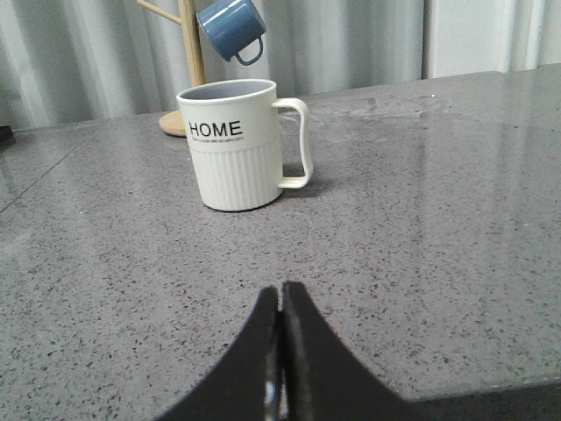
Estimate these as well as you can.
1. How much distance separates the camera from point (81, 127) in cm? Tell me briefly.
Looks like 71.0 cm.
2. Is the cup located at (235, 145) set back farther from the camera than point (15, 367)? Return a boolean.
true
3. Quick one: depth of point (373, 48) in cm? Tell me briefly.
The depth is 76.6 cm.
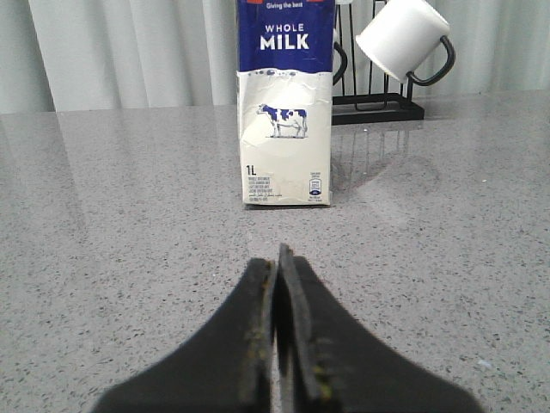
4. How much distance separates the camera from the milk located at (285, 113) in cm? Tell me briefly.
Looks like 32.6 cm.
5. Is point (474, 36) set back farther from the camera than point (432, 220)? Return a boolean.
true
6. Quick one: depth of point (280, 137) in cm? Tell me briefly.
The depth is 33.3 cm.
